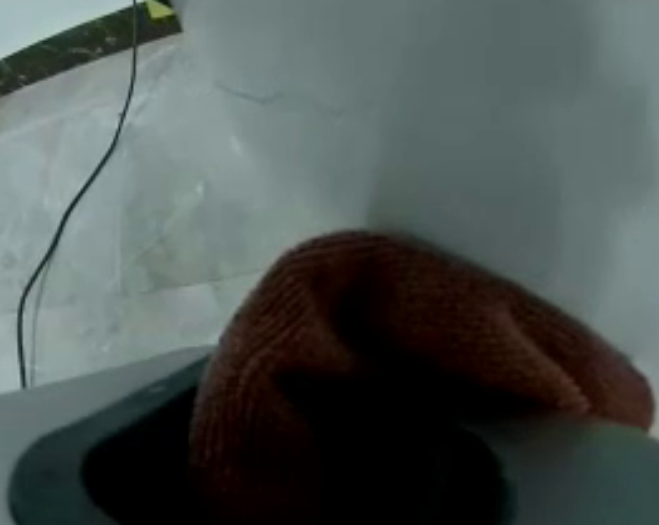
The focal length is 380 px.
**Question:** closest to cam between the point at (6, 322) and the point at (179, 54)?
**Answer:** point at (6, 322)

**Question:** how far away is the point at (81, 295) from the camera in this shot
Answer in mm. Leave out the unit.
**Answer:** 440

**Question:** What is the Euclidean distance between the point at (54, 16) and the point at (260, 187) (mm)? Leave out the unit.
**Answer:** 663

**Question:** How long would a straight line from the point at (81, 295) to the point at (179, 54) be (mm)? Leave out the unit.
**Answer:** 508

